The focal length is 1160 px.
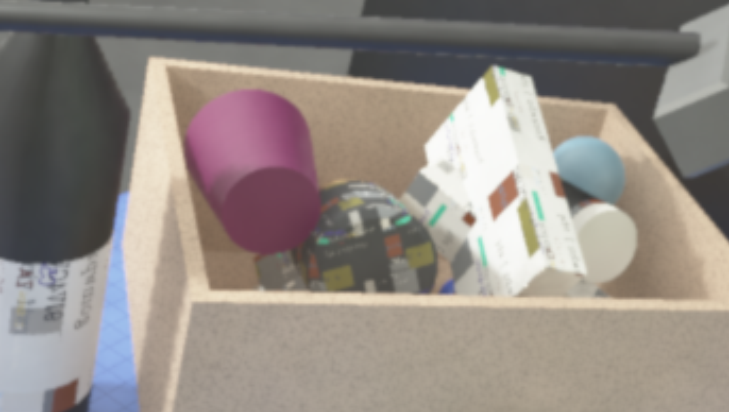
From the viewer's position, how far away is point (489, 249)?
810mm

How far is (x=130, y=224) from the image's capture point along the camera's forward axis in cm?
93.9

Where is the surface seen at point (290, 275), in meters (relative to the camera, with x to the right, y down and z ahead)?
(-0.055, 0.052, 0.908)

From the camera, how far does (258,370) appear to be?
0.694 m

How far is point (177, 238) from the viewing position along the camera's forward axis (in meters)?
0.717

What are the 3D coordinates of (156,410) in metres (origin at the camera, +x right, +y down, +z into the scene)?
(-0.127, 0.127, 0.752)

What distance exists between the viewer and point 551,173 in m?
0.810

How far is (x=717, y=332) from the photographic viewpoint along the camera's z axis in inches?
30.30

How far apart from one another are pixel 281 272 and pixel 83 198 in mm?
267

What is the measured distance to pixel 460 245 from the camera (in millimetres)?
845

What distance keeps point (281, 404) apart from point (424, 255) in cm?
13.1

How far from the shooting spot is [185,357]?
0.676 metres

